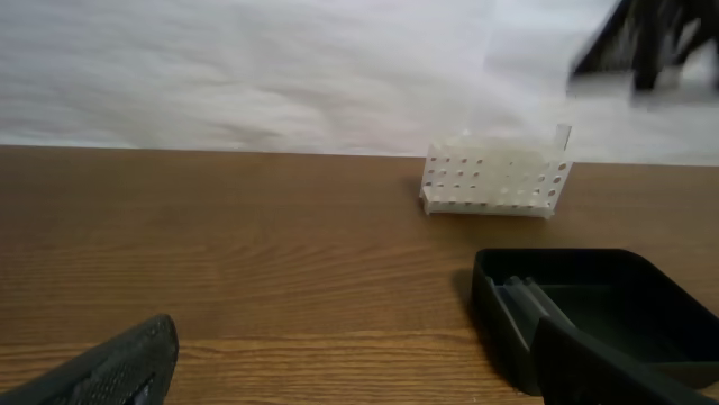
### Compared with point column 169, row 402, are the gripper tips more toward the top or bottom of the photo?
Top

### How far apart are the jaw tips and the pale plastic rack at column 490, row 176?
Approximately 425 mm

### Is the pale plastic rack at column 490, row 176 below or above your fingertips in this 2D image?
Above

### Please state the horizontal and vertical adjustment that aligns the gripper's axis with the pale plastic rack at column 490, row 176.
Right: 170 mm; down: 104 mm

